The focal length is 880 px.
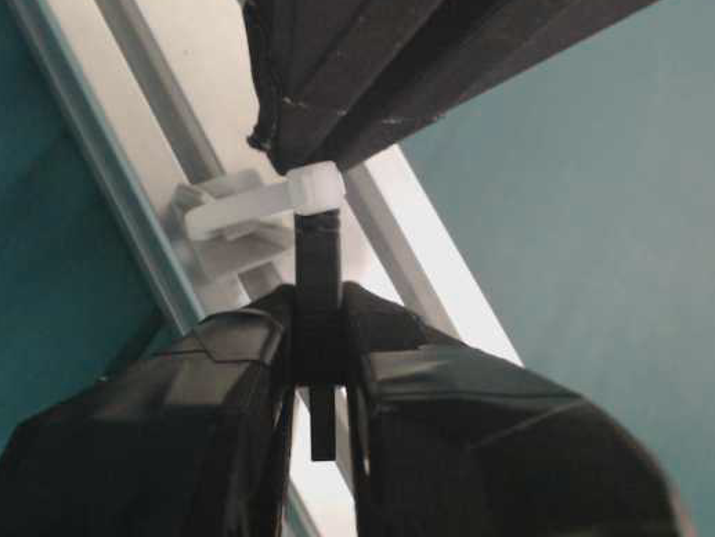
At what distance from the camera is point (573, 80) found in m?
0.249

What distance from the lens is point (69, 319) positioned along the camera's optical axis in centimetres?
18.5

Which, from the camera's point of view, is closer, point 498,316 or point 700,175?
point 498,316

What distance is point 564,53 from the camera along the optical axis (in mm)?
251

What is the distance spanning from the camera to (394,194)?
187mm

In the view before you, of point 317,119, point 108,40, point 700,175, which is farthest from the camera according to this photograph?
point 700,175

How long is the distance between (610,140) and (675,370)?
0.065 m

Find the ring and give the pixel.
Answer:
[310,188]

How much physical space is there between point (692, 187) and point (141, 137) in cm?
15.7

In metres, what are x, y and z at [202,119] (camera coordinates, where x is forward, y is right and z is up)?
(0.177, -0.031, 0.030)

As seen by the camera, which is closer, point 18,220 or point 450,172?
point 18,220

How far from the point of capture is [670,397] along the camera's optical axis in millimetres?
227

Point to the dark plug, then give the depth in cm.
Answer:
(318, 251), 15.1 cm

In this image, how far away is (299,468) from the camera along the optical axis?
16.6cm

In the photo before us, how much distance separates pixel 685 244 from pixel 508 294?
2.30 inches

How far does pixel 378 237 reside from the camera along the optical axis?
0.185 meters

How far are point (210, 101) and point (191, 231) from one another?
34mm

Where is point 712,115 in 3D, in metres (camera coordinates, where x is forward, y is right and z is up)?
(0.262, 0.104, 0.045)

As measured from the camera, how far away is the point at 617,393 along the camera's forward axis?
0.222 m
